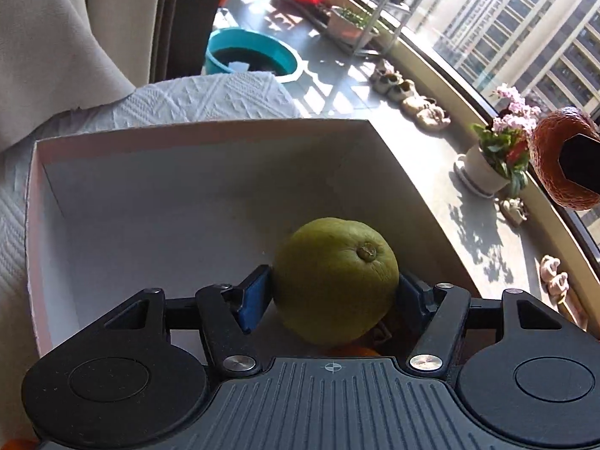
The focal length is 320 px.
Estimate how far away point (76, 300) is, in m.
0.119
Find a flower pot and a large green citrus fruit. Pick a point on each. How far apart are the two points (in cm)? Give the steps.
Flower pot: at (496, 161), depth ~ 132.6 cm
Large green citrus fruit: at (335, 279), depth ~ 11.0 cm
Offset in the image plane ~ 78.8 cm
Depth offset = 132.6 - 11.0 = 121.6 cm
Distance = sqrt(offset in the image plane**2 + depth offset**2) = sqrt(78.8**2 + 121.6**2) = 144.9 cm
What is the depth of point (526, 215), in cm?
151.7
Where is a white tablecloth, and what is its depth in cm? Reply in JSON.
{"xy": [212, 97], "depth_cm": 25.0}
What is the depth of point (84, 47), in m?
0.144
